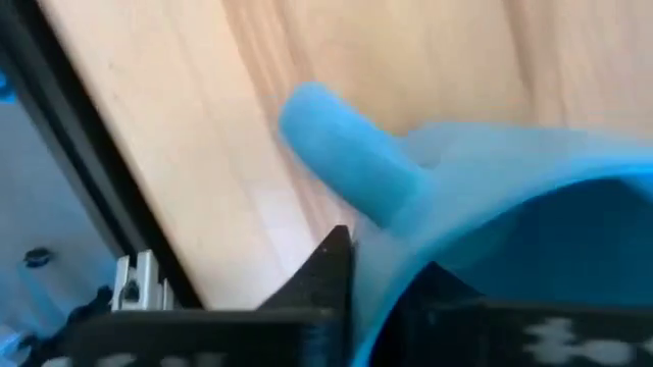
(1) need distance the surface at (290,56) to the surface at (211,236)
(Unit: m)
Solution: 0.094 meters.
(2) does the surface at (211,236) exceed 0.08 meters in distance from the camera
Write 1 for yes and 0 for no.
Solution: 1
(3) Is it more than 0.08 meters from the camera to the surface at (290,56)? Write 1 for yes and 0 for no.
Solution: 1
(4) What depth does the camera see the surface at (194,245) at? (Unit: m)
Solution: 0.168 meters.
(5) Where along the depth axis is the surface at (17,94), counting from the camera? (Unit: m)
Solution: 0.145 meters.
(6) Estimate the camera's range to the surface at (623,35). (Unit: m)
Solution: 0.128 meters.
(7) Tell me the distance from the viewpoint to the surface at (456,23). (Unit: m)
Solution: 0.130 meters.
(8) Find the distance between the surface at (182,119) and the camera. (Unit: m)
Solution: 0.147 meters.
